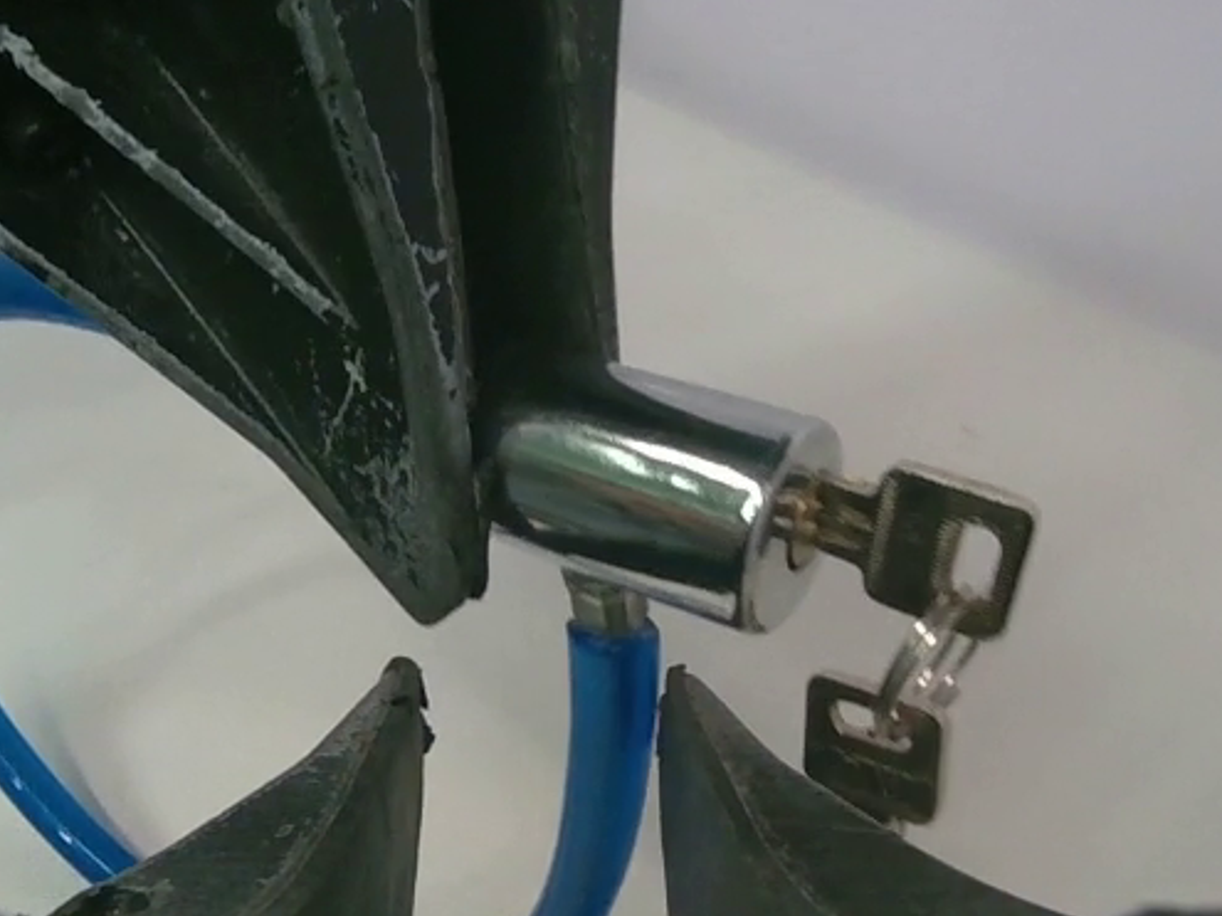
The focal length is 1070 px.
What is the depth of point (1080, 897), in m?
0.31
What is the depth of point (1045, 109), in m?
0.60
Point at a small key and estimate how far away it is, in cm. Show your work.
Pixel: (885, 527)
Edge pixels: (881, 600), (926, 469)
Size in pixels = √((926 − 881)² + (600 − 469)²) = 139 px
Physical size ≈ 1.4 cm
Distance from the camera = focal length × physical size / size in pixels = 1070 × 1.4 / 139 = 10.8 cm
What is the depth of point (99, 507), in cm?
38.9
